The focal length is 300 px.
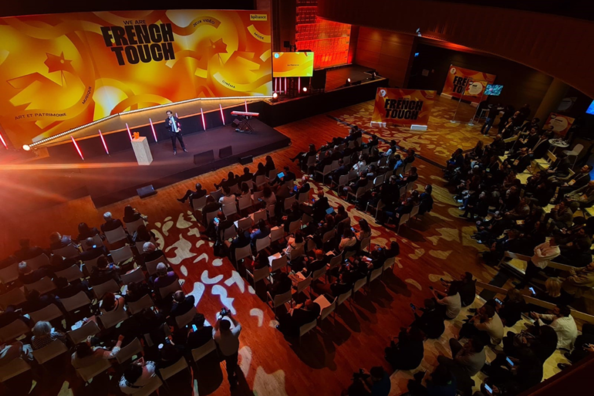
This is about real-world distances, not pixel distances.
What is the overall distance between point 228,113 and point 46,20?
19.8ft

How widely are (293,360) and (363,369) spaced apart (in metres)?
1.17

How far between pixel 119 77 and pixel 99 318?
8.98 m

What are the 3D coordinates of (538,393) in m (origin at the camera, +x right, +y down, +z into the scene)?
(1.00, 0.81, 1.24)

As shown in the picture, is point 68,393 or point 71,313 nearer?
point 68,393

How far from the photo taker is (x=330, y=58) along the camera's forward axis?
59.0 feet

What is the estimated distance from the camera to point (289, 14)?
1369cm

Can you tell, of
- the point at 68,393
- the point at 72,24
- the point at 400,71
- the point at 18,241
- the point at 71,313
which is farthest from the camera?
the point at 400,71

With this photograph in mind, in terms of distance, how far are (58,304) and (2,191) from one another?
5.56 metres

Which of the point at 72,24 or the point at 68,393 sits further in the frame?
the point at 72,24

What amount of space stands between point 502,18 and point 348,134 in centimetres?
618

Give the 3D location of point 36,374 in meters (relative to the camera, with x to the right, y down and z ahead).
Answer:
(-4.11, 2.79, 4.71)

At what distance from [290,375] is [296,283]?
155 centimetres

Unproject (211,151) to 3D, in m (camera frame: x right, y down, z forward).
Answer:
(-2.86, -1.57, 10.02)

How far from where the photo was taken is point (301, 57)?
1312 centimetres

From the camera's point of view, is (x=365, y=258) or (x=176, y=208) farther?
(x=176, y=208)

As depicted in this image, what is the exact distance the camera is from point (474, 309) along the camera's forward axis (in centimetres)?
588

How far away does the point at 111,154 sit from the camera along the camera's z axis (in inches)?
406

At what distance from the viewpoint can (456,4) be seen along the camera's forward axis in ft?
31.4

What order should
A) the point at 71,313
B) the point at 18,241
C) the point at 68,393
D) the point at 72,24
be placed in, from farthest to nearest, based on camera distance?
1. the point at 72,24
2. the point at 18,241
3. the point at 71,313
4. the point at 68,393

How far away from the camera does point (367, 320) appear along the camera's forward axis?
18.7ft

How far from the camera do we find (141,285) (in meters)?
5.35

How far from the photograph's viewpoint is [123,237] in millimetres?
6824
